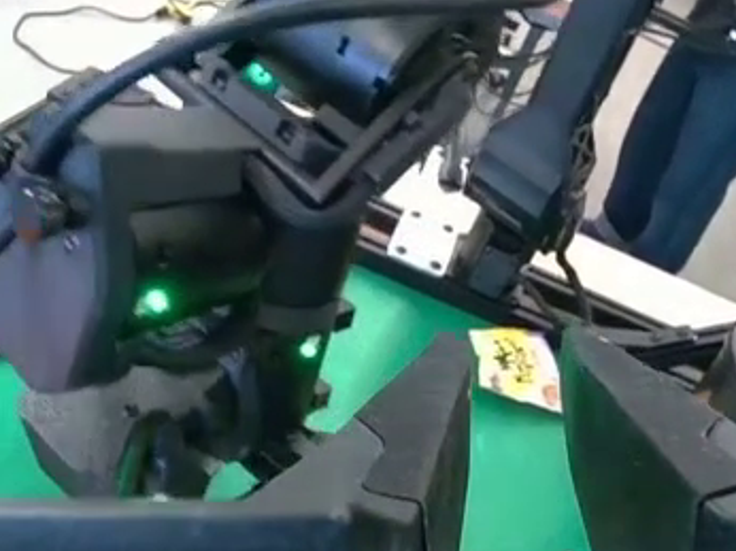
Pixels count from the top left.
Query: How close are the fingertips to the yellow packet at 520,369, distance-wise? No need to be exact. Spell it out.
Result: Forty-one centimetres.
